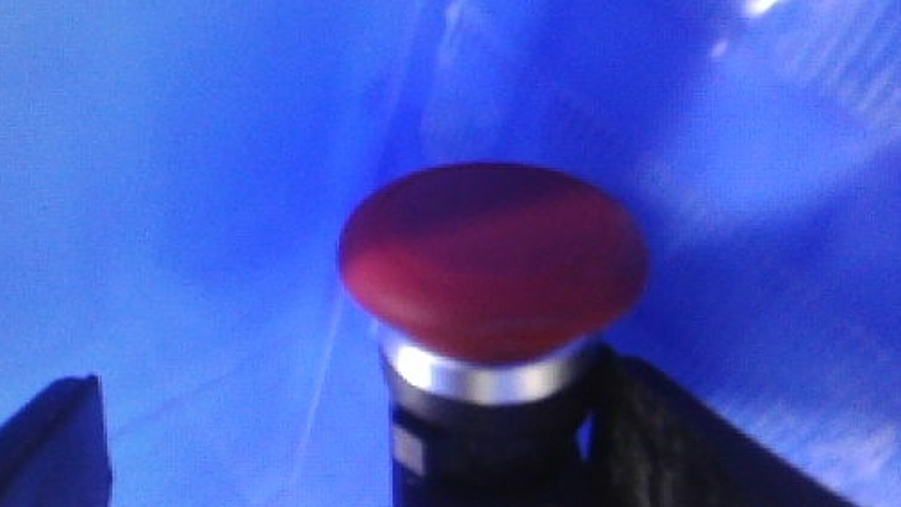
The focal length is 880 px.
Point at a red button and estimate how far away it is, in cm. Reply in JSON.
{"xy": [496, 263], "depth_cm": 10.4}
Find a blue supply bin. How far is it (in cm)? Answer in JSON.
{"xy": [104, 45], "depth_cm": 10.7}
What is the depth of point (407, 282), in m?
0.104
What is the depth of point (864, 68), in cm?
9.8
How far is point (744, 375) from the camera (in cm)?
12.4
